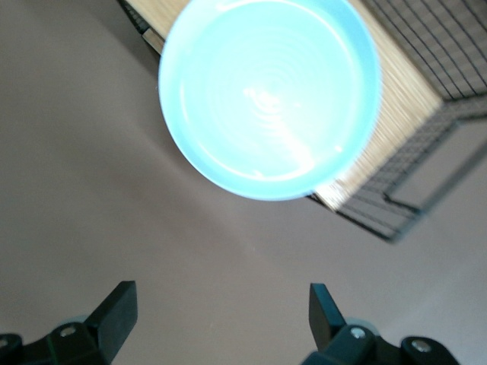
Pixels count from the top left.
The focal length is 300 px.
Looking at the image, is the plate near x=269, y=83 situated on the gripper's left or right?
right

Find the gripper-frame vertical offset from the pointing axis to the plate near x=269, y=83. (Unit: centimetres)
13.7 up

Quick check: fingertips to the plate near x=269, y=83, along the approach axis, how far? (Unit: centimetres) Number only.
11.3

